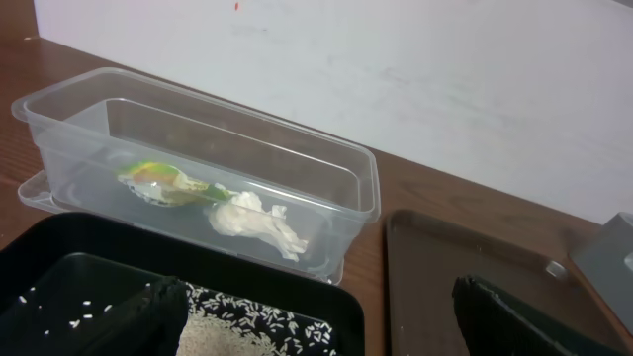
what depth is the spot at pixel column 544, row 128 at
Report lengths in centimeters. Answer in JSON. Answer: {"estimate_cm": 59.2}
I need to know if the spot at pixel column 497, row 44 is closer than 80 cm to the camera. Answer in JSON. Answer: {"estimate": true}
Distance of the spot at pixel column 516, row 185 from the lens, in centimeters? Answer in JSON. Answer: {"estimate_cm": 65.7}
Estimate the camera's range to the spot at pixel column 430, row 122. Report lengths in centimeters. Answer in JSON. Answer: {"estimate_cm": 60.3}
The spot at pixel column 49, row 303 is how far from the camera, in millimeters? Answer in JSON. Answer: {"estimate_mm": 237}
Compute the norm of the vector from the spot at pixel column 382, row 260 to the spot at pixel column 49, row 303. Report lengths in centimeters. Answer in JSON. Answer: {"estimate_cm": 31.4}
